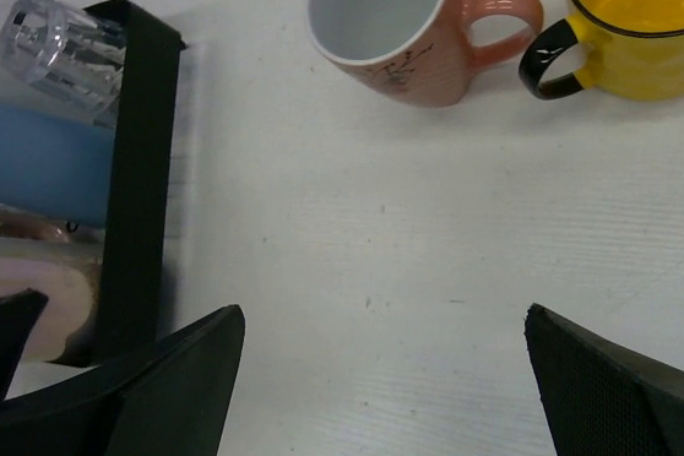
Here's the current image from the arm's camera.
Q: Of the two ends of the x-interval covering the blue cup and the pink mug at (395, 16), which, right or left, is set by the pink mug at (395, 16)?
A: right
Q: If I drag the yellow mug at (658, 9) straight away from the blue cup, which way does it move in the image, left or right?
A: right
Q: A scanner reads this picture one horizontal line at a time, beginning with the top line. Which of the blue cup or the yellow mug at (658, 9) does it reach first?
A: the yellow mug
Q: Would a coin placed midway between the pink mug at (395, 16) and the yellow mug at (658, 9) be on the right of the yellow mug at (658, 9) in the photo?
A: no
